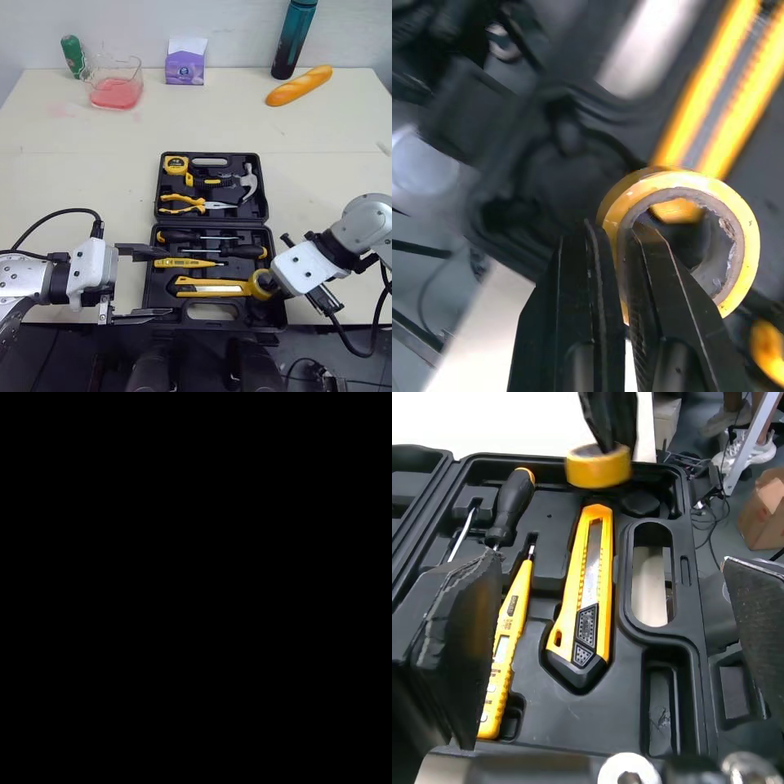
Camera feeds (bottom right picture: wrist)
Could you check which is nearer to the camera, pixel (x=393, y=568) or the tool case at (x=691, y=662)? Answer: the tool case at (x=691, y=662)
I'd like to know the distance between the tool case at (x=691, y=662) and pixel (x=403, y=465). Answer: around 29.1 centimeters
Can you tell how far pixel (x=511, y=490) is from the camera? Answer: around 25.2 centimeters
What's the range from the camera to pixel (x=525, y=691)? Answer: around 16.6 centimeters
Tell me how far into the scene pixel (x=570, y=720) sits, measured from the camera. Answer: around 15.7 centimeters
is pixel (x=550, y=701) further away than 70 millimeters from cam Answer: yes
